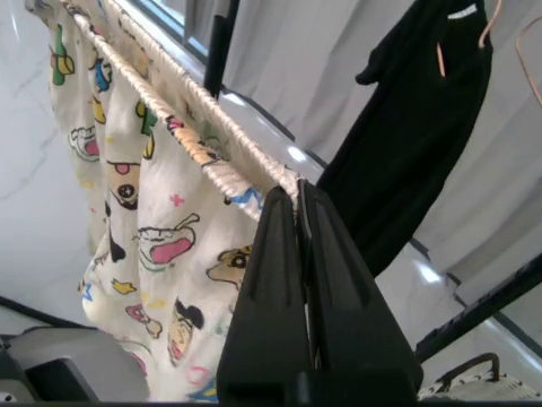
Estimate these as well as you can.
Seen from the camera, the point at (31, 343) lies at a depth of 69 cm.
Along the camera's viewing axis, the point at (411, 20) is 50 cm out.
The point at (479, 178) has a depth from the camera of 131 cm.
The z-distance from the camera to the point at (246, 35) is 173 cm.
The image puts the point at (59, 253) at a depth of 108 cm.
